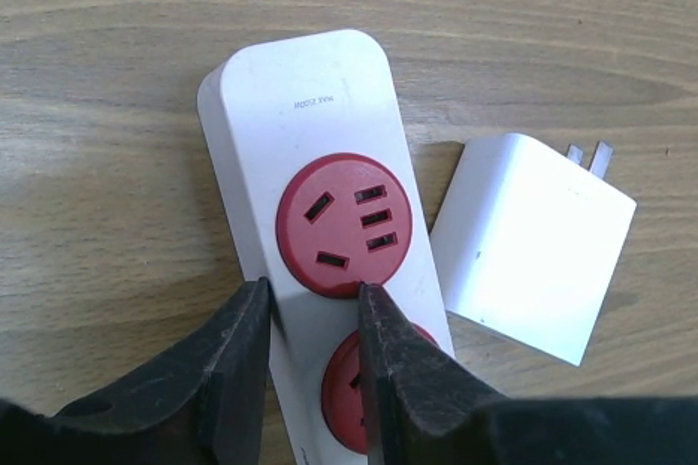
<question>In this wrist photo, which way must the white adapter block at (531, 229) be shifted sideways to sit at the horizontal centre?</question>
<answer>left</answer>
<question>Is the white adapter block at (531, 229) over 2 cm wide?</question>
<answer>yes</answer>
